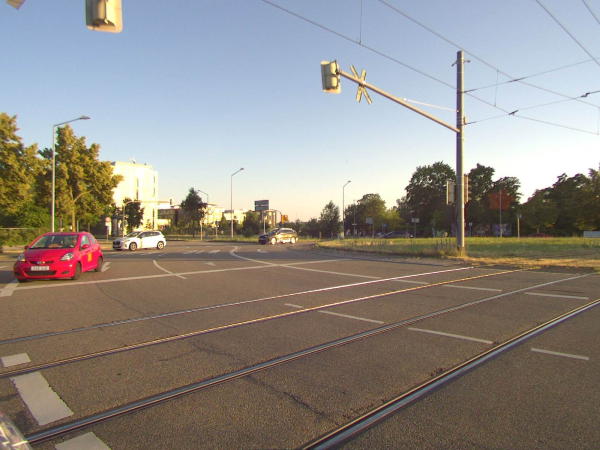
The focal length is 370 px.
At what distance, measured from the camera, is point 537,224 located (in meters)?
66.0

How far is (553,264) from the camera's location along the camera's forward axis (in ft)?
43.6

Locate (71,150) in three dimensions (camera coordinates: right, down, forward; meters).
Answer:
(-19.19, -6.08, 30.68)

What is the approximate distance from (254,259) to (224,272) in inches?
198

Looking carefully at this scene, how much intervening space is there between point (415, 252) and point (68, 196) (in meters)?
29.3

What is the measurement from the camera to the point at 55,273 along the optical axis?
1089 centimetres

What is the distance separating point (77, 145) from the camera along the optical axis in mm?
32368

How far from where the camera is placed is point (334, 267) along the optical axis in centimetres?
1370

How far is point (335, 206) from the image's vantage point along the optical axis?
76.3 meters

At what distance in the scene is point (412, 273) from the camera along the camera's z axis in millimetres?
11670

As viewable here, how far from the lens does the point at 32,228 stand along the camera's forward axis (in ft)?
136

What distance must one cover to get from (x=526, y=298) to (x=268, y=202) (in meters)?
36.8

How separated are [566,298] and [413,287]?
294 cm

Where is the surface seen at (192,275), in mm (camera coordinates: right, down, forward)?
(-3434, 1568, 11783)

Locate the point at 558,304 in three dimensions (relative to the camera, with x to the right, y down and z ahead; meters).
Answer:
(4.75, 1.42, 7.07)

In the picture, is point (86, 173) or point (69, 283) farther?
point (86, 173)

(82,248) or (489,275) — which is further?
(82,248)

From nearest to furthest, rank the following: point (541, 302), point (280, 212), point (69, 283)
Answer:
point (541, 302) < point (69, 283) < point (280, 212)

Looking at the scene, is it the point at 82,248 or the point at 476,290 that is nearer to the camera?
the point at 476,290

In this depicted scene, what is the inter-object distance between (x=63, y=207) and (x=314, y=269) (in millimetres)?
25870

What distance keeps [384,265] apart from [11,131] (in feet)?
81.8

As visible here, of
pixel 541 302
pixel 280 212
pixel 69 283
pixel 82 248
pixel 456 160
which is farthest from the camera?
pixel 280 212

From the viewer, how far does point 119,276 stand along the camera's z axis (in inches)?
461
